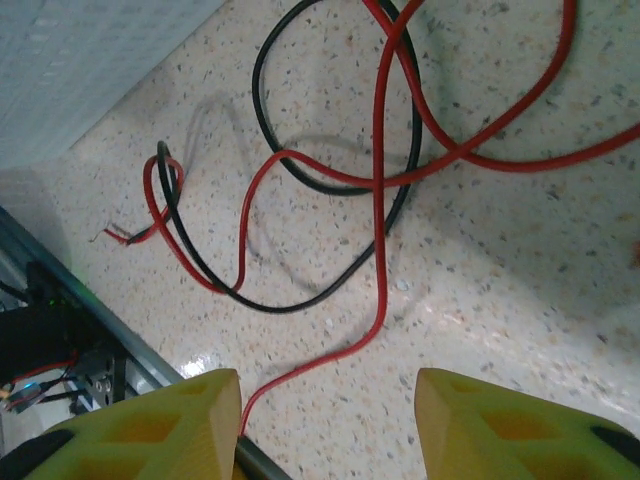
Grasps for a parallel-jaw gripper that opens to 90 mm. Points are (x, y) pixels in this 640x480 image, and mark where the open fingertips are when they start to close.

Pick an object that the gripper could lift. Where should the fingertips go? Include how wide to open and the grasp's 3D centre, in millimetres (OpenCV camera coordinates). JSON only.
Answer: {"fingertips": [[348, 311], [389, 365]], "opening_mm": 27, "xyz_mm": [19, 38, 158]}

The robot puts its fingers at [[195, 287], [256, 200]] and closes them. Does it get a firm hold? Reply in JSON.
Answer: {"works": true}

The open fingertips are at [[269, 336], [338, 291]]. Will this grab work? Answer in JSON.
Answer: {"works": false, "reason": "slips"}

